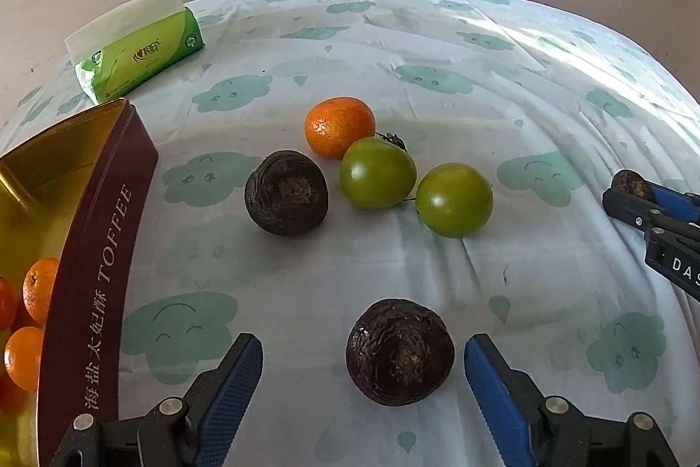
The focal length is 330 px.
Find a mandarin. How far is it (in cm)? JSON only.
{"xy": [340, 127], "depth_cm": 16.6}
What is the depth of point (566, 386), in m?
0.124
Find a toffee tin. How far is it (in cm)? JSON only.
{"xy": [96, 262], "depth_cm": 11.9}
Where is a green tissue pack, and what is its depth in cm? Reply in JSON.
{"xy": [139, 51], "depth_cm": 22.6}
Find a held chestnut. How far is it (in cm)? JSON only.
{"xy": [629, 183], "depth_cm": 16.5}
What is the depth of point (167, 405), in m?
0.069
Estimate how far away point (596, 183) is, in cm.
18.9
